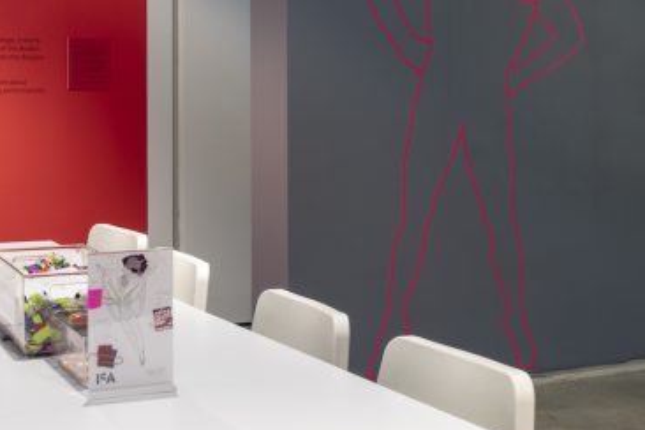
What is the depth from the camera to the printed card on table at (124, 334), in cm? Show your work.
Edge pixels: (128, 251), (130, 399)
Physical size across the view: about 25.0 cm
Size in the image = sqrt((130 - 128)^2 + (399 - 251)^2) = 148 px
Focal length: about 1190 px
Depth = focal length * physical size / size in the image = 1190 * 25.0 / 148 = 201.0 cm
